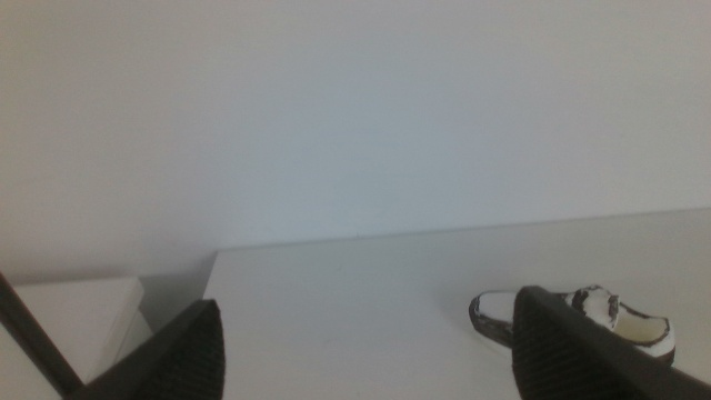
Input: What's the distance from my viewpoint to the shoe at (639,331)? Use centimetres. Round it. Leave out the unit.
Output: 42
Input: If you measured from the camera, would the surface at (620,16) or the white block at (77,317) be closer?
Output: surface at (620,16)
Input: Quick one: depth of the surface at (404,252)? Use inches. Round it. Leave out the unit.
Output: 25
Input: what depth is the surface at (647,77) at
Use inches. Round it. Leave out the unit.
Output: 21
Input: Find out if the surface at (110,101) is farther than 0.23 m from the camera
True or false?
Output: true
